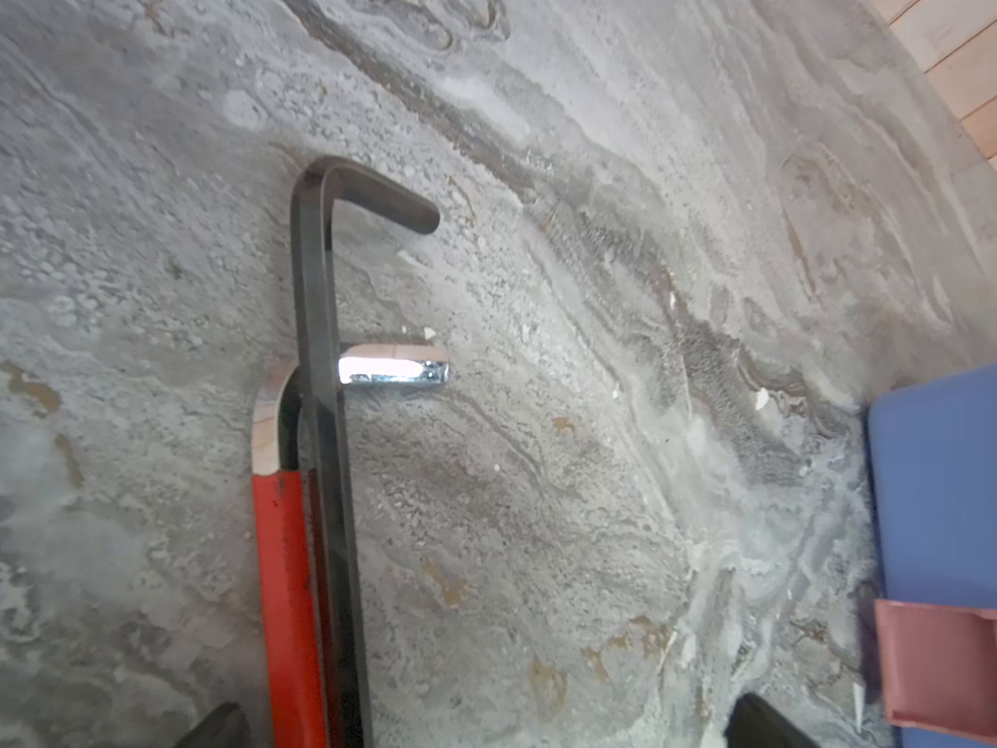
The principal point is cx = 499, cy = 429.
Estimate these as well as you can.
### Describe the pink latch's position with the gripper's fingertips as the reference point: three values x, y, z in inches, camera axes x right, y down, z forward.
(7.4, 1.5, 4.1)

